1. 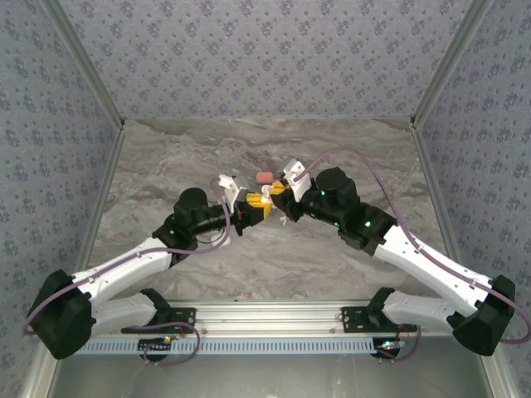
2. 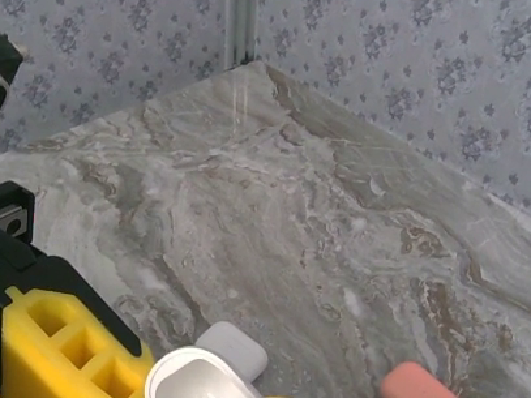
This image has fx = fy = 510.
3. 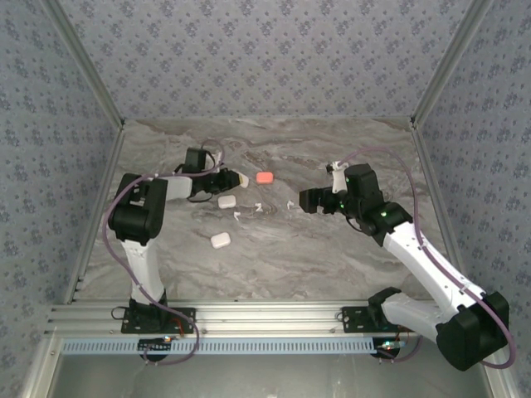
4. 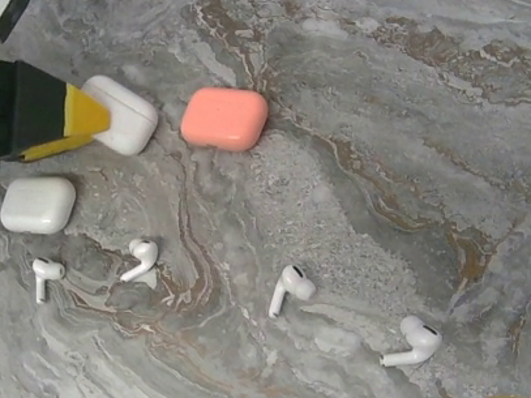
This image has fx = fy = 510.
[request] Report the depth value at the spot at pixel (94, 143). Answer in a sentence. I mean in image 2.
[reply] The estimated depth of the spot at pixel (94, 143) from the camera is 65.5 centimeters.
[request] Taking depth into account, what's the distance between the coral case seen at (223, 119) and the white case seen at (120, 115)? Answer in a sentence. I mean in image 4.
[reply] In the real scene, the coral case seen at (223, 119) and the white case seen at (120, 115) are separated by 8.1 centimeters, point to point.
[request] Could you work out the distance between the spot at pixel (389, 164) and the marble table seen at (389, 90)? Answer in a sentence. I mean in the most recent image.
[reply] The spot at pixel (389, 164) and the marble table seen at (389, 90) sit about 5.5 centimeters from each other.
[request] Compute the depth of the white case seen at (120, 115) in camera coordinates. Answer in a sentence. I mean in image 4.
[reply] The white case seen at (120, 115) has a depth from the camera of 37.0 centimeters.
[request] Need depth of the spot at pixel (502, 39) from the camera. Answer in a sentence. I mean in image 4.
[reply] The spot at pixel (502, 39) is at a depth of 33.9 centimeters.
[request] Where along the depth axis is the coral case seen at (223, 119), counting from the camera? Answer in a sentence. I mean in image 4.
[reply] The range from the camera to the coral case seen at (223, 119) is 34.8 centimeters.
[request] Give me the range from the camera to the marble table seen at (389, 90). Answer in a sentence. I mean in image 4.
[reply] Along the camera's viewing axis, the marble table seen at (389, 90) is 34.6 centimeters out.
